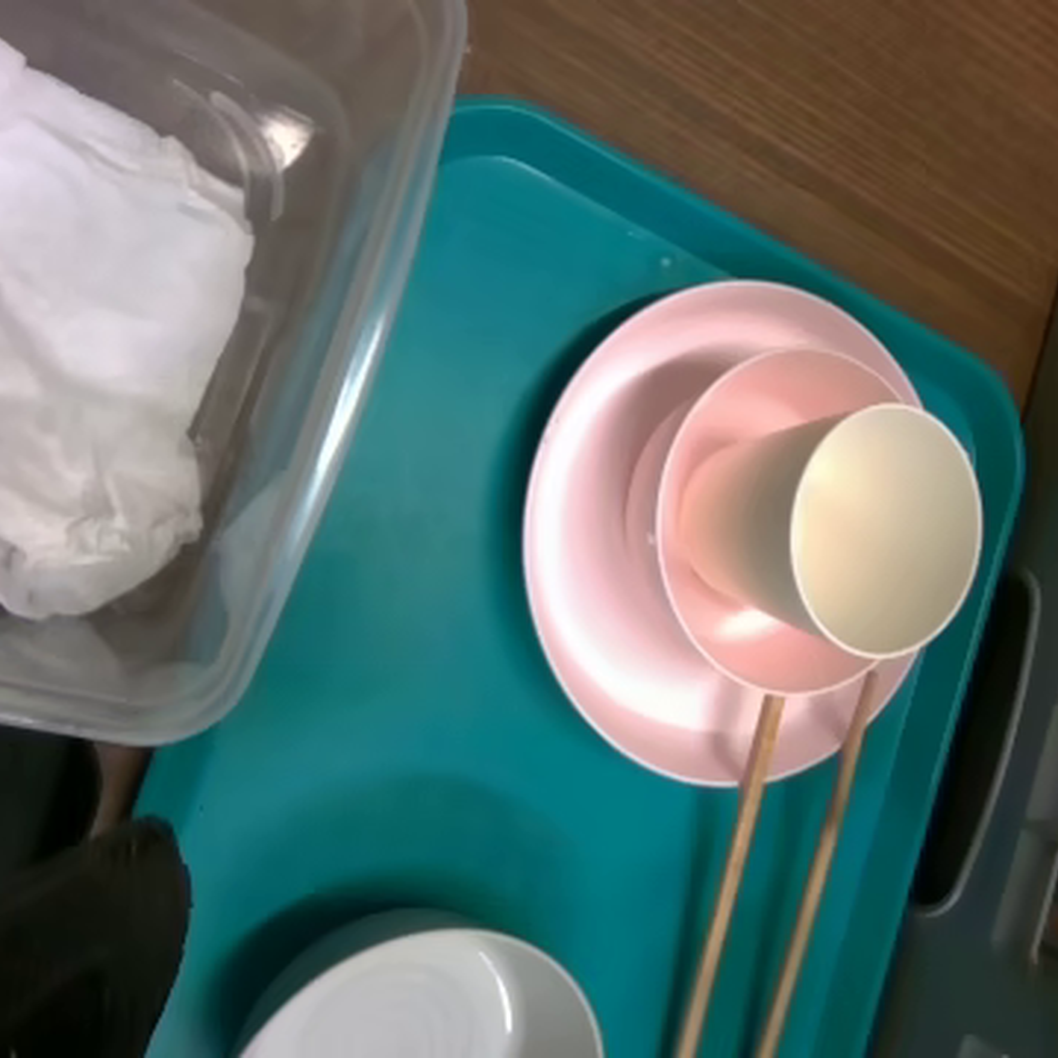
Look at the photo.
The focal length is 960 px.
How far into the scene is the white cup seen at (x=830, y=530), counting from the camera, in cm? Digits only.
28.0

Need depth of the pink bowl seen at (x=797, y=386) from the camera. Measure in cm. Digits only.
33.5

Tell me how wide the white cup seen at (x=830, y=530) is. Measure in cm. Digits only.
9.0

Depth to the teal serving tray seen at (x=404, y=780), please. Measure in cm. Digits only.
31.9

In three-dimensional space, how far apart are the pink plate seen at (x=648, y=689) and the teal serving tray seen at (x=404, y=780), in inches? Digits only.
3.6

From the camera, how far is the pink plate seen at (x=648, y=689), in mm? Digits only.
351

